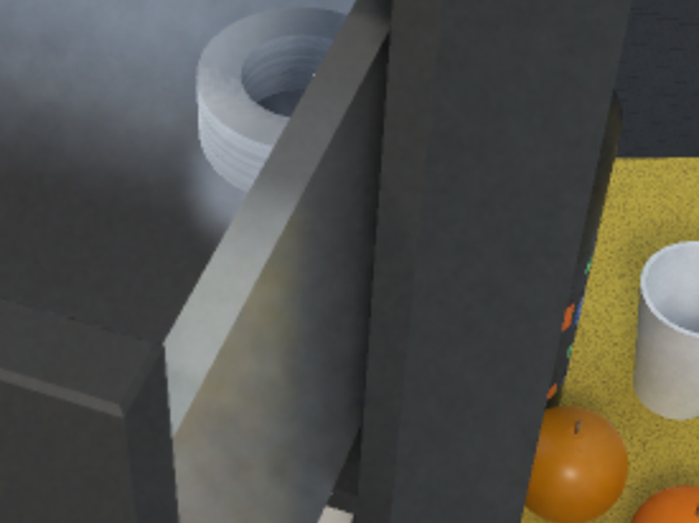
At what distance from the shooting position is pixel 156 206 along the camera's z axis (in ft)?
1.354

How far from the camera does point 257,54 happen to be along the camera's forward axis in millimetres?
428

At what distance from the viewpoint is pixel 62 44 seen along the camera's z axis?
0.452 meters

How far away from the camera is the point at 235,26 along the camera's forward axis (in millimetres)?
431
